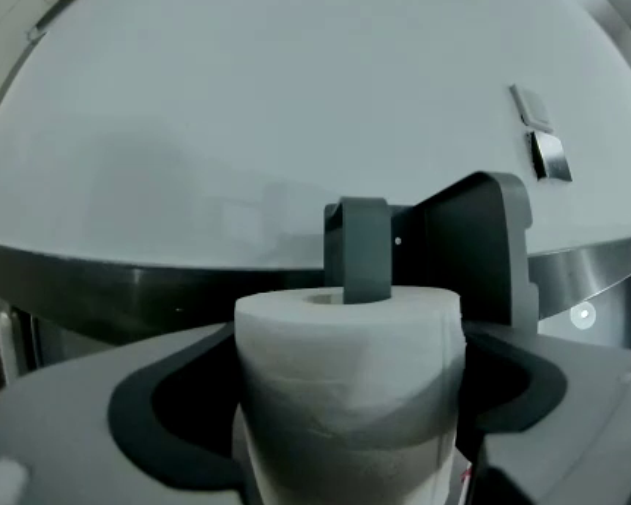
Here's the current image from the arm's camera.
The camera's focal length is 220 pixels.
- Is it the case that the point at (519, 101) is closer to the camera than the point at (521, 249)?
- no
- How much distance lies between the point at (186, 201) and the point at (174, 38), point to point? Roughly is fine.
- That's roughly 275mm.
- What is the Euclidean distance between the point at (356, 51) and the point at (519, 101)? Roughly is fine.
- 314mm or so.
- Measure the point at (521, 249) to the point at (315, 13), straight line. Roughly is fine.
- Best guess: 414mm.
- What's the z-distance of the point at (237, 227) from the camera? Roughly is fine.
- Roughly 211mm.
